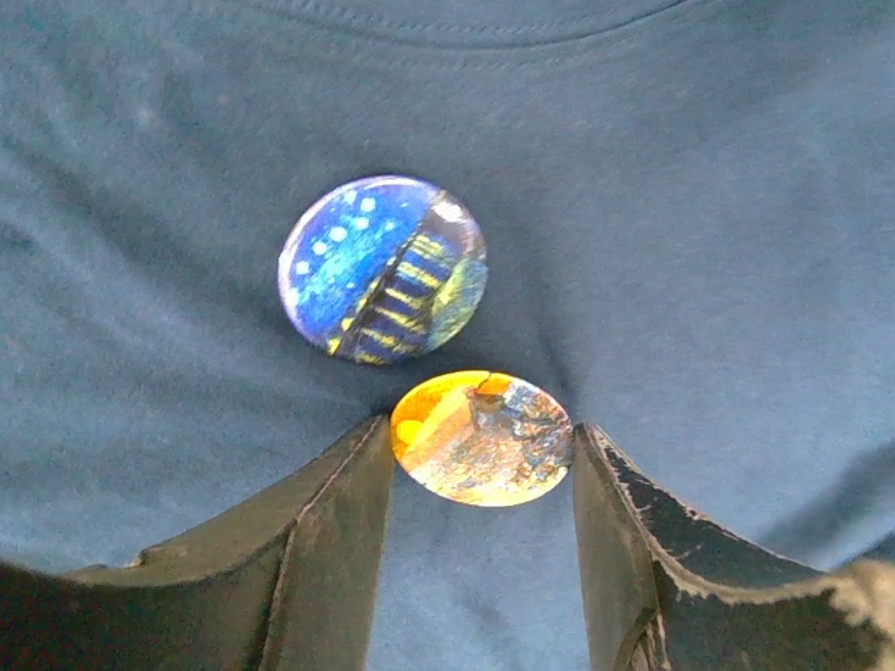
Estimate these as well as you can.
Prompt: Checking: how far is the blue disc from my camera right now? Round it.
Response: 5 inches.

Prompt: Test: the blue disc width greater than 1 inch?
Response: Yes.

